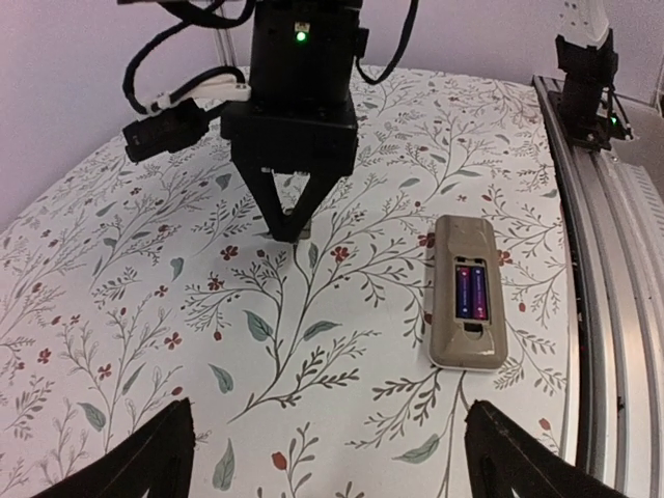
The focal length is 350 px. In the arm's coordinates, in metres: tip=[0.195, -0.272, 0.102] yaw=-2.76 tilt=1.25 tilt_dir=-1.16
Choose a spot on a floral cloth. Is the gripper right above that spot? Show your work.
Floral cloth: at (148, 293)
Where the gripper would land: (347, 474)
Offset right in the picture ≈ -0.165 m
Offset up in the picture ≈ 0.136 m
Picture right, in the arm's axes = (cos(yaw), sin(yaw)) = (cos(-2.76), sin(-2.76)) = (-0.928, -0.372)
Picture up, in the arm's axes = (-sin(yaw), cos(yaw)) = (0.372, -0.928)
Move = offset right × picture right + offset up × picture up = -0.165 × (-0.928, -0.372) + 0.136 × (0.372, -0.928) = (0.204, -0.065) m
Goal = tip + move = (0.195, -0.272) + (0.204, -0.065) = (0.399, -0.337) m
Distance to move = √(0.204² + (-0.065)²) = 0.214 m
Lined up (within 0.02 m)? 0.214 ≥ 0.02, so no
